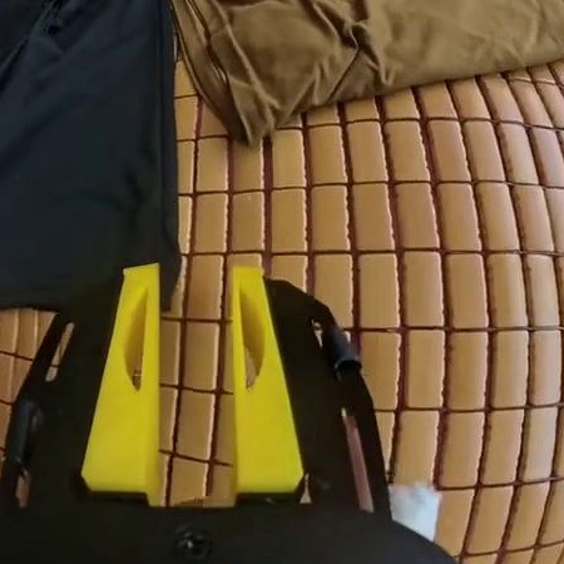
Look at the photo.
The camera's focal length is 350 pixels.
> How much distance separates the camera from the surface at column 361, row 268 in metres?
0.201 meters
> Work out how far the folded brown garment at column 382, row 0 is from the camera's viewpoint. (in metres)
0.214 meters
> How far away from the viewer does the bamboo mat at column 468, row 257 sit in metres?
0.194 meters
